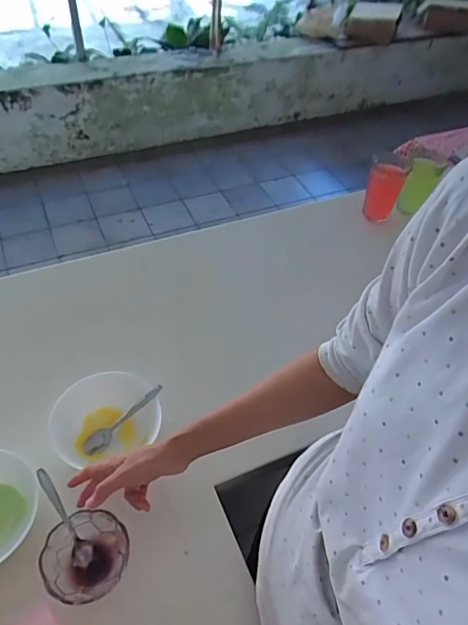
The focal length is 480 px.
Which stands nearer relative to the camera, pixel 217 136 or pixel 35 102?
pixel 35 102

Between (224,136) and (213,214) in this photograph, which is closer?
(213,214)

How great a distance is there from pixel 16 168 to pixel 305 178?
1.391 m

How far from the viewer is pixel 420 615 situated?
0.258 m

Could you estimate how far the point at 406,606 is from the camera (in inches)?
10.64

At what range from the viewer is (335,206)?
1.106m

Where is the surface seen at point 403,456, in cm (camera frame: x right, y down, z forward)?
(10.0, 8.5, 28.4)

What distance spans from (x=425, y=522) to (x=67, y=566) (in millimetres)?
450

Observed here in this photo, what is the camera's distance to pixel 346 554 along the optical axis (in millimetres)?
329

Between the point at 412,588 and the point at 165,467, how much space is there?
32.1 centimetres

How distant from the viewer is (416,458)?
27.6 centimetres

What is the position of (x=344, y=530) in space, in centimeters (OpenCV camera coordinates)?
(7.7, 15.2, 33.5)

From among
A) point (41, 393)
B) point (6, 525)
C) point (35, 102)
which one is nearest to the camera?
point (6, 525)

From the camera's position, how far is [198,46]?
7.784 feet

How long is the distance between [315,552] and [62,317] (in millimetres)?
742

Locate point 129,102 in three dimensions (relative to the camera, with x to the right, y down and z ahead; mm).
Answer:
(-497, -993, 2282)

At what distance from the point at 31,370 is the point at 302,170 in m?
1.826

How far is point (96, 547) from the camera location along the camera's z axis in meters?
0.573

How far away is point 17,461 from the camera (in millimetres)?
620

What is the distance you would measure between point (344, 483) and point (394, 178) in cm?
77.1

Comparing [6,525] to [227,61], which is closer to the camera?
[6,525]

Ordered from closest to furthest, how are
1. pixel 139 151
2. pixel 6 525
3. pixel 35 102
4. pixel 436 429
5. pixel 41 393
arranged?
pixel 436 429, pixel 6 525, pixel 41 393, pixel 35 102, pixel 139 151

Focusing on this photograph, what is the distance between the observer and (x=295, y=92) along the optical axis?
266.3 centimetres
